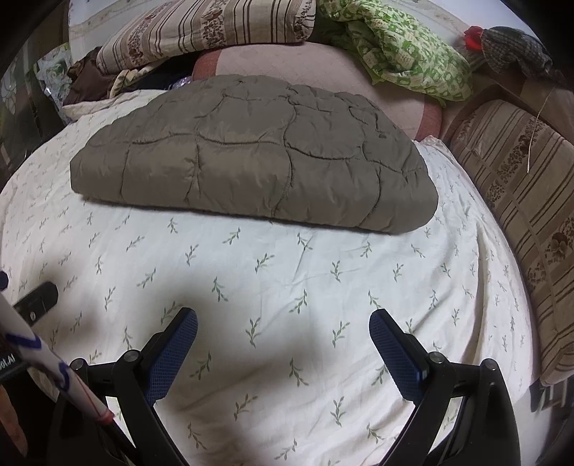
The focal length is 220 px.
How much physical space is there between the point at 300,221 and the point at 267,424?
0.210 m

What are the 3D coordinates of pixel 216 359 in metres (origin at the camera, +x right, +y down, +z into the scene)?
(-0.056, 0.094, 0.161)

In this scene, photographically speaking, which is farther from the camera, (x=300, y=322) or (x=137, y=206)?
(x=137, y=206)

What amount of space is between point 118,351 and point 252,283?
154mm

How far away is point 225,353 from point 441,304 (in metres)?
0.240

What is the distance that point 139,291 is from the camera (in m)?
0.186

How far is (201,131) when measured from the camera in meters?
0.203

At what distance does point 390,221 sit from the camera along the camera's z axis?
0.777 ft

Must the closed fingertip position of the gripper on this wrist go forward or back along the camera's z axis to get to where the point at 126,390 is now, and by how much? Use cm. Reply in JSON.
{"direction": "back", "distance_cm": 8.4}

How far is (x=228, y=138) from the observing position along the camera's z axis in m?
0.204

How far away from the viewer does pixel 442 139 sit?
20.90 inches

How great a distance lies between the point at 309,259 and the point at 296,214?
1.98 inches

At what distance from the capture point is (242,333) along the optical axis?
17.9cm

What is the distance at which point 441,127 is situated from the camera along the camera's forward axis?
512 mm

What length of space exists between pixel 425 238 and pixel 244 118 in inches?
11.49

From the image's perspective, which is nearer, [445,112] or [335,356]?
[335,356]

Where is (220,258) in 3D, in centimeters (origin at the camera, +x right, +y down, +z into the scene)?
(-6.5, 1.2, 22.4)

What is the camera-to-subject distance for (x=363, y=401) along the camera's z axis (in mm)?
149

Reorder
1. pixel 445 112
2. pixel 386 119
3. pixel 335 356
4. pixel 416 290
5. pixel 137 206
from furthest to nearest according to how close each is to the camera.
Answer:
pixel 445 112 > pixel 386 119 > pixel 137 206 > pixel 416 290 > pixel 335 356

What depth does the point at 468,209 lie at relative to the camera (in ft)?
1.111

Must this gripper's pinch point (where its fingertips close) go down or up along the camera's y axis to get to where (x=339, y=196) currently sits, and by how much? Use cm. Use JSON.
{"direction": "up", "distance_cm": 8.9}

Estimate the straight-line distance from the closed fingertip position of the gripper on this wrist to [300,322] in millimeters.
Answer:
72

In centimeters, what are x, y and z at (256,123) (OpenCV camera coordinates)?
(-3.0, -13.8, 21.6)

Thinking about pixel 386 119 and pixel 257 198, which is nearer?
pixel 257 198

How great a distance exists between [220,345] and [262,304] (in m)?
0.054

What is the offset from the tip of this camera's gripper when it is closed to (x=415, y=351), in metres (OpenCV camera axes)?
(0.052, 0.005, -0.059)

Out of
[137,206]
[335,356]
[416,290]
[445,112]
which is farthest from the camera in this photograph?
[445,112]
